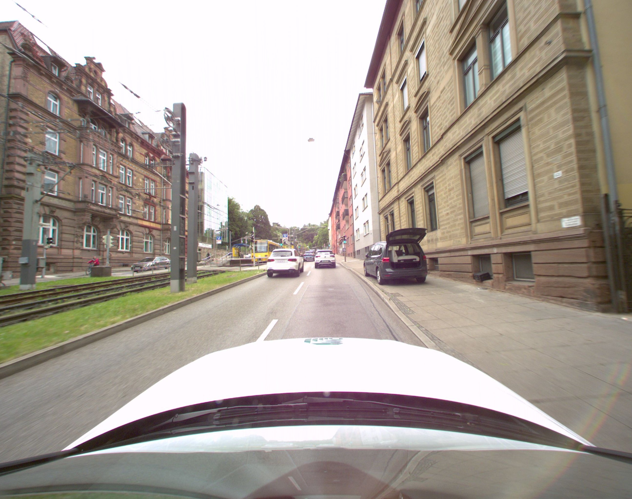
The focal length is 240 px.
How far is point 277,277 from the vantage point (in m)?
13.0

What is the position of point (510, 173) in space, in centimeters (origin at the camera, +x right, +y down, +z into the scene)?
(529, -204, 657)

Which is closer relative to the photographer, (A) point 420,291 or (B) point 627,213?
(B) point 627,213

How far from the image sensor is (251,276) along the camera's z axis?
42.5 ft

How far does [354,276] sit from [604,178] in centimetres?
998

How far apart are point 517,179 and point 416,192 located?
231 inches

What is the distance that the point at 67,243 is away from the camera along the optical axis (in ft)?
72.8

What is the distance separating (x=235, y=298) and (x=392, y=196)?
12.3m

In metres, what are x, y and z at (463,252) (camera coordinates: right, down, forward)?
(5.07, 0.14, 8.37)

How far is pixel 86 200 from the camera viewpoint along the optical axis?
2316cm

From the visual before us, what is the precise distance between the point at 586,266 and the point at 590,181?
1704 mm

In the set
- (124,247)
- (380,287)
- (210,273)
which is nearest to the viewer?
(380,287)

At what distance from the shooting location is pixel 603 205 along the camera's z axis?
4.74 meters

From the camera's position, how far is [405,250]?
1045cm

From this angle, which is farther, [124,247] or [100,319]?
[124,247]

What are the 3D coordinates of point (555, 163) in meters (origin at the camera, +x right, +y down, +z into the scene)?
(5.09, -1.82, 5.13)

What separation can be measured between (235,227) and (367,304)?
63401 millimetres

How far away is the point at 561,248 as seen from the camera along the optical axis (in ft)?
16.5

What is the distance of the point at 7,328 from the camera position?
492cm

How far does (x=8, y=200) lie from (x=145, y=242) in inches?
677

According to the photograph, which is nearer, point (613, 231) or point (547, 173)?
point (613, 231)

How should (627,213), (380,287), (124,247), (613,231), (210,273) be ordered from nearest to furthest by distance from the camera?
(613,231)
(627,213)
(380,287)
(210,273)
(124,247)

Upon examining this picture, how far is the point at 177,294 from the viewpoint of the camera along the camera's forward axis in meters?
7.75
